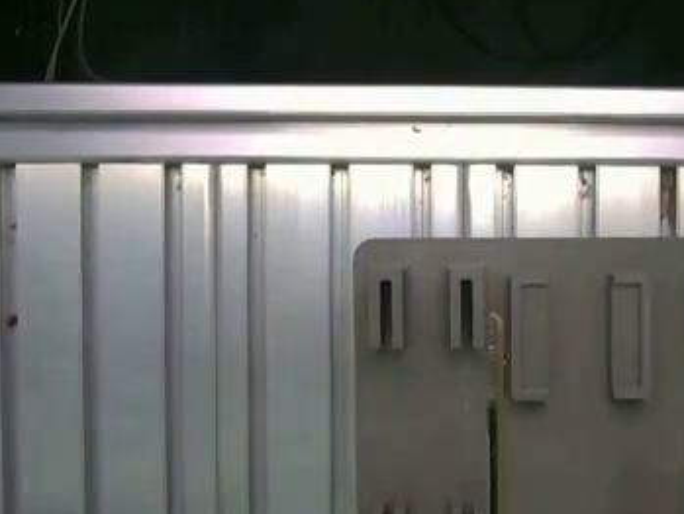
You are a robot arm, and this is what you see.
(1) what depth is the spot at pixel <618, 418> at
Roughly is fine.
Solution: From where the picture was taken, the spot at pixel <618, 418> is about 35 cm away.
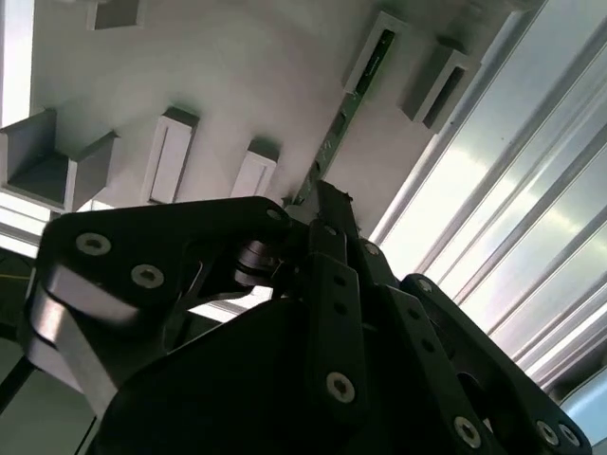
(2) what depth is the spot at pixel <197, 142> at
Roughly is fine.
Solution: From where the picture was taken, the spot at pixel <197, 142> is about 21 cm away.
